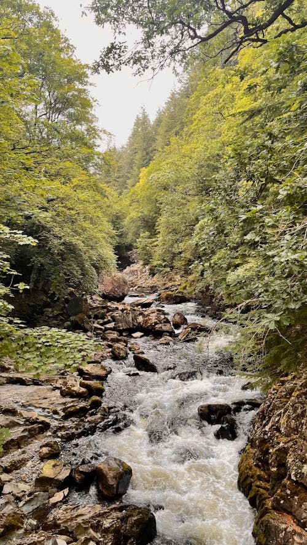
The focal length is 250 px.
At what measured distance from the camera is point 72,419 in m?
5.64

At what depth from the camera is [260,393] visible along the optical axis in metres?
6.20

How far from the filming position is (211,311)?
12367 millimetres

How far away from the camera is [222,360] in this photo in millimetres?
8398

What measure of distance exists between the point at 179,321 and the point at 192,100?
19.1m

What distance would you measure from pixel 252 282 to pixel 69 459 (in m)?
4.44

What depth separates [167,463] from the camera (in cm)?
468

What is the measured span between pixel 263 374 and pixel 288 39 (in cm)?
500

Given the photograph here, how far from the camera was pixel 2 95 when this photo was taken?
386 centimetres

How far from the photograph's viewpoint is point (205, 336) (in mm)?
4309

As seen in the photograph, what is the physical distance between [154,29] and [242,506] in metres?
8.74

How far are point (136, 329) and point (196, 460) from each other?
23.2ft

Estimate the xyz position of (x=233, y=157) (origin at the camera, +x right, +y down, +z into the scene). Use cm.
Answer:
(121, -175, 387)

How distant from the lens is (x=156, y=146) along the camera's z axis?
34.8 m

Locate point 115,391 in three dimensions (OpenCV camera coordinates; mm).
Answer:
(-1028, 3244, 6930)

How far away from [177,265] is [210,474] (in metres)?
13.5

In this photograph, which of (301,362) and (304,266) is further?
(301,362)

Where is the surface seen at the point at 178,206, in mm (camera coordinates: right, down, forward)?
(1663, -4394, 17016)

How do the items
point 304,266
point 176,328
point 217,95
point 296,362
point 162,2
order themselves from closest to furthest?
point 304,266 → point 296,362 → point 162,2 → point 176,328 → point 217,95

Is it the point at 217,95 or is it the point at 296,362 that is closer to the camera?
the point at 296,362

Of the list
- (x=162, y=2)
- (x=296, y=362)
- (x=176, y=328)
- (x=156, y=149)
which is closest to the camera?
(x=296, y=362)

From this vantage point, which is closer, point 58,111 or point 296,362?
point 296,362

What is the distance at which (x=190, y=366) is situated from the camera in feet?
26.8
